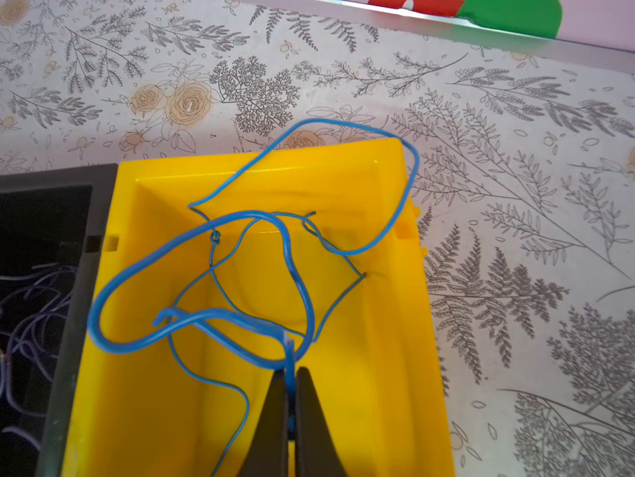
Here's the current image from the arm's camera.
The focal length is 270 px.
- Tell me whether the surface at (546, 317) is closer to the camera than the surface at (68, 333). Return a boolean.
= False
- Tell me whether the surface at (87, 178) is closer to the camera than the surface at (466, 376). Return a boolean.
= True
- Tell me whether the surface at (449, 49) is closer to the camera than the surface at (576, 404). Return a boolean.
= False
- Need depth of the surface at (333, 321) from the camera. Answer in mm.
= 162
- I'm wondering how far the surface at (576, 404) is from the surface at (333, 321). Answer in mm.
= 127
- How far is the surface at (87, 178) located from the surface at (449, 49) (mm)?
= 249
